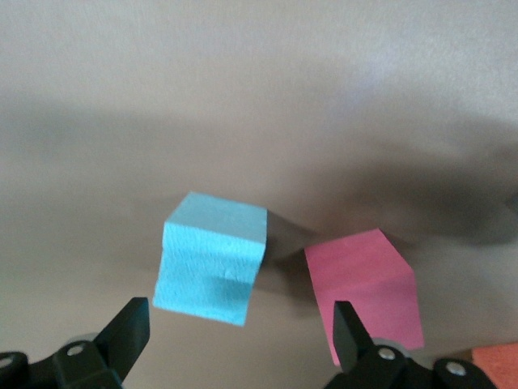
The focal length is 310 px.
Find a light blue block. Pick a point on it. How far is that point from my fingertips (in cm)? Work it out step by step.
Where the fingertips would meet: pixel (241, 316), depth ≈ 16.4 cm
Light blue block: pixel (211, 268), depth ≈ 18.3 cm
Ahead = object depth - fingertip depth = 18.3 - 16.4 = 1.9 cm
Right of the fingertips ≈ -1.9 cm
Down from the fingertips ≈ -2.1 cm
Distance = √(ahead² + right² + down²) = √(1.9² + (-1.9)² + (-2.1)²) = 3.4 cm
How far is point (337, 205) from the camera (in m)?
0.23
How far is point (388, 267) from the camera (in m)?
0.19
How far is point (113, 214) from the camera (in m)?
0.24
